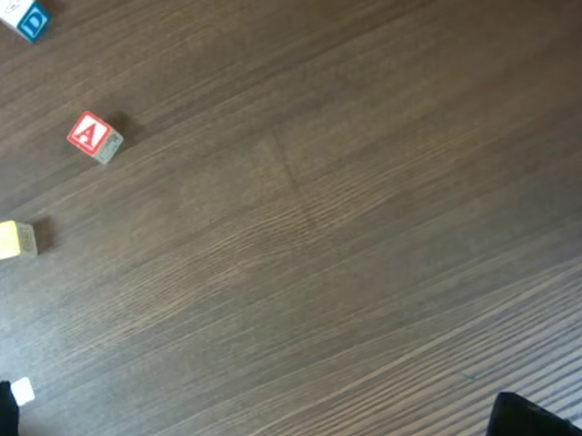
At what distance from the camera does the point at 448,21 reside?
45.1 cm

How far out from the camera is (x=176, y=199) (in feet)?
1.41

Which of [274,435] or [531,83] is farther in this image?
[531,83]

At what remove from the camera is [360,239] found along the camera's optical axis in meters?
0.42

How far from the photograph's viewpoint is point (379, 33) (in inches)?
17.69

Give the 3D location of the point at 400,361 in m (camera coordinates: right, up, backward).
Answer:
(0.090, -0.119, -0.408)

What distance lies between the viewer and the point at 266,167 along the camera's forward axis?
43.2 cm

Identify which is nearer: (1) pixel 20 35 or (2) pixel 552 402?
(2) pixel 552 402

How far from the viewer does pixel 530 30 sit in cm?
44.9

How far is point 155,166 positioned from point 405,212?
8.77 inches

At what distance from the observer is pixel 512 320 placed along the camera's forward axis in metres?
0.41

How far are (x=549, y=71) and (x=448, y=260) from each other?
18.8 centimetres

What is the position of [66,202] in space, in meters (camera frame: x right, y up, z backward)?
(-0.203, 0.014, -0.428)

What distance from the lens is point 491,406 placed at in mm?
402

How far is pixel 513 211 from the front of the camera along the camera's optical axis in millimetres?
425

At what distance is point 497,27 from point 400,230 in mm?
201

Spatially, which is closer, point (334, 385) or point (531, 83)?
point (334, 385)

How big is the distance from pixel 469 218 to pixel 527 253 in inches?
2.12

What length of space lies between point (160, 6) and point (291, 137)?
0.18m

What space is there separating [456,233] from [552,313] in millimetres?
100

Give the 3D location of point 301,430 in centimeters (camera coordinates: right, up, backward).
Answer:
(0.8, -17.7, -40.0)
